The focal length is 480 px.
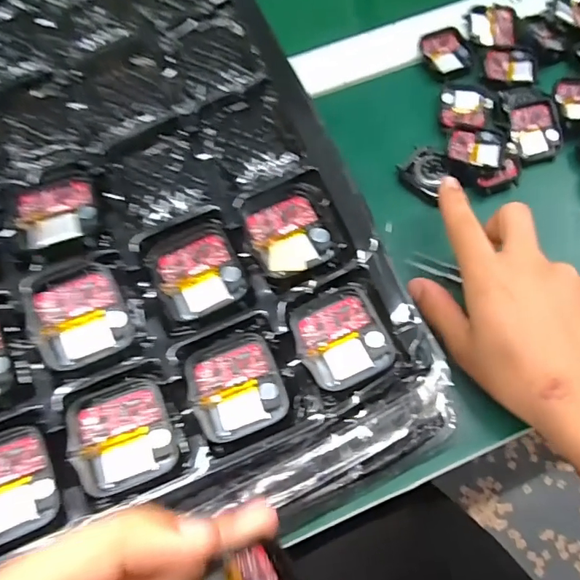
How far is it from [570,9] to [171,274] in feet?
1.302

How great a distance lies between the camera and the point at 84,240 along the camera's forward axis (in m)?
0.243

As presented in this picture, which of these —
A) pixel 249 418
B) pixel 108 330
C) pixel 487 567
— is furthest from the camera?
pixel 487 567

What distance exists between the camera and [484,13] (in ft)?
1.293

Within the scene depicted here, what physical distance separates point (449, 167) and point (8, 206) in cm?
26.7

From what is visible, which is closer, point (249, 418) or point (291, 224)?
point (249, 418)

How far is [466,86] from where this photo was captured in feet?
1.234

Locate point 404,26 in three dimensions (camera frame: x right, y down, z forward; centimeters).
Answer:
(9.8, -21.6, 40.9)

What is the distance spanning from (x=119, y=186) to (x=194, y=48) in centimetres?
8.9

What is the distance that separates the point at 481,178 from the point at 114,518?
0.312 m

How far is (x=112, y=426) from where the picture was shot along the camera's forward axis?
211 millimetres

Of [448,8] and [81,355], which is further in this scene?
[448,8]

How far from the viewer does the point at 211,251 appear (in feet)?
0.774

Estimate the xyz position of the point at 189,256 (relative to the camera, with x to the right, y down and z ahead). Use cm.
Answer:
(-4.4, -1.4, 23.7)

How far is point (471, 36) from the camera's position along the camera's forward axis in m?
0.391

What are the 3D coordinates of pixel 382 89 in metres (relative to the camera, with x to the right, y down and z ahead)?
(0.077, -0.156, 0.389)

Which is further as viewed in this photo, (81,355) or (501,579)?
(501,579)

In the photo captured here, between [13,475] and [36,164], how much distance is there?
15.0 centimetres

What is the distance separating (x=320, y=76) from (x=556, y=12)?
0.669 ft

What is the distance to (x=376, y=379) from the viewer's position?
20.1 centimetres

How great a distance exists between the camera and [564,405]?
0.226 metres

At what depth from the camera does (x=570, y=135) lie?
340mm

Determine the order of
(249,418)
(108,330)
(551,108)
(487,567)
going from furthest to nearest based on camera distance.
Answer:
(487,567) > (551,108) > (108,330) > (249,418)
